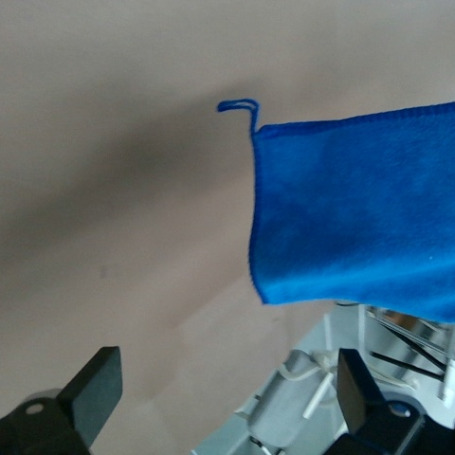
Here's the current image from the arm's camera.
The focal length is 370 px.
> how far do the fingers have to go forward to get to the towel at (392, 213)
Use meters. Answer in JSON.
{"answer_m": 0.121}
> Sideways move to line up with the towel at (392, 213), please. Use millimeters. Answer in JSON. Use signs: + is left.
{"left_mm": -117}
